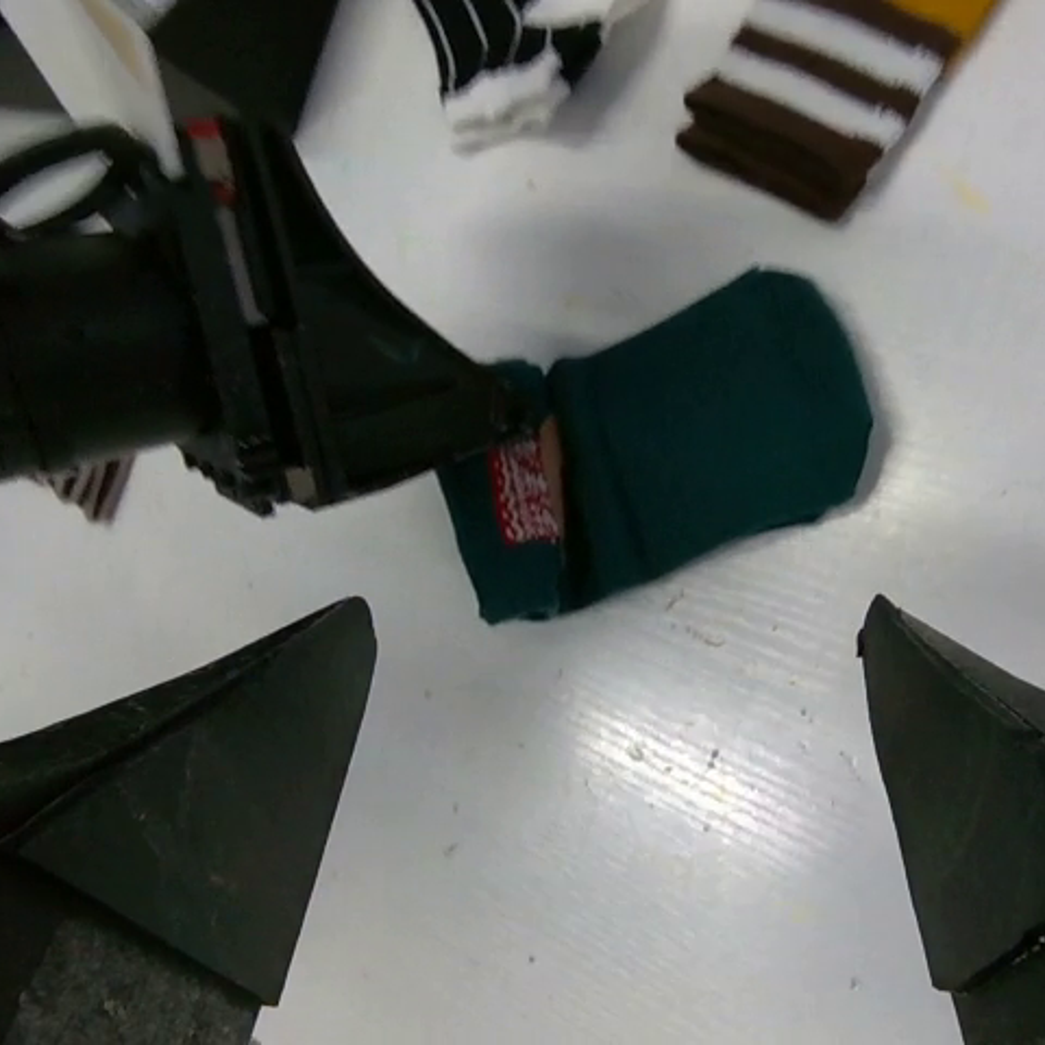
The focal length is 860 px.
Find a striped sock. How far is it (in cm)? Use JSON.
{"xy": [824, 81], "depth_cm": 28.0}
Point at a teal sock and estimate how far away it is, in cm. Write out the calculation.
Location: (717, 429)
Endpoints: (454, 519), (857, 367)
Size in the image = √((857 - 454)² + (519 - 367)²) = 431 px
Real size ≈ 13.9 cm
Depth = focal length × real size / size in the image = 860 × 13.9 / 431 = 27.7 cm
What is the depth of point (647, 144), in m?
0.315
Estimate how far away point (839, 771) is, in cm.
25.6
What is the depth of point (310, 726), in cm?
12.2
